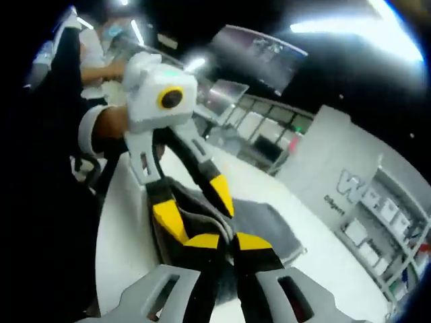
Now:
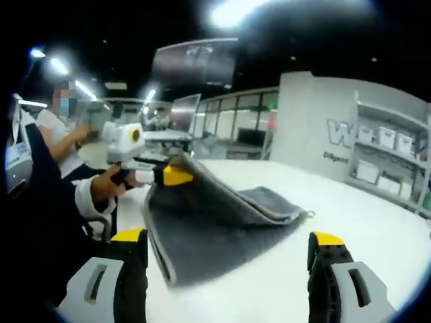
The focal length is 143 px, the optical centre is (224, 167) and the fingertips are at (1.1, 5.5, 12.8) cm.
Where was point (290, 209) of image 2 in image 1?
[295, 243]
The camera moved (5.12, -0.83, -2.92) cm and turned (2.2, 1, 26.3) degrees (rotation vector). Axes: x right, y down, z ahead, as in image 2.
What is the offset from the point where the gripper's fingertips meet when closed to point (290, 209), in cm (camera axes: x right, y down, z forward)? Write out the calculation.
Same point in image 1: (295, 243)
Lens distortion: too large to triangulate
Depth by eye ≈ 29.2 cm
Right of the camera ≈ 15.2 cm
Down from the camera ≈ 9.8 cm
Offset = (right, down, depth) − fingertips = (15.2, 9.8, 29.2) − (1.1, 5.5, 12.8) = (14.1, 4.3, 16.4) cm
Is that point where the fingertips would close? no
